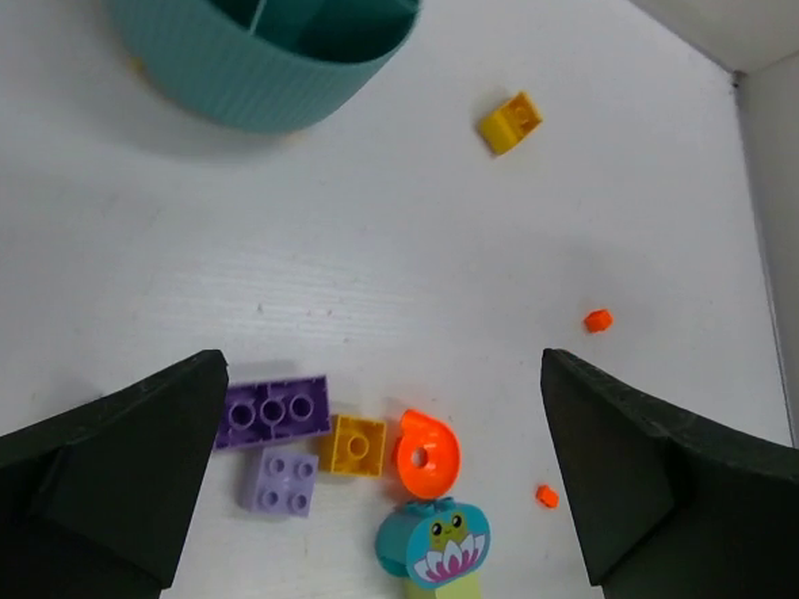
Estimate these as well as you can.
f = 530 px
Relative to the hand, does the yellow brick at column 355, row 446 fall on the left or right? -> left
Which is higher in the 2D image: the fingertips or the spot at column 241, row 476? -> In the 2D image, the fingertips appear higher than the spot at column 241, row 476.
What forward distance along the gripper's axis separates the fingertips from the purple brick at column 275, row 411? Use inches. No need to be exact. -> 2 inches forward.
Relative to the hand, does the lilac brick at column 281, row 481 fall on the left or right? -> Confirmed: left.
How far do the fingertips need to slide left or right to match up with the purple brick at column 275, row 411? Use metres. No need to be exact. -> It comes to 0.06 metres left.
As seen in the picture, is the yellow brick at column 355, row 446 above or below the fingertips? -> In the picture, the yellow brick at column 355, row 446 is below the fingertips.
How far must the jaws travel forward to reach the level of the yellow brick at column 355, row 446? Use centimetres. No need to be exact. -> 4 centimetres.
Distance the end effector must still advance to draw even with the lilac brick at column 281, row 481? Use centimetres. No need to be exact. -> Still 2 centimetres.
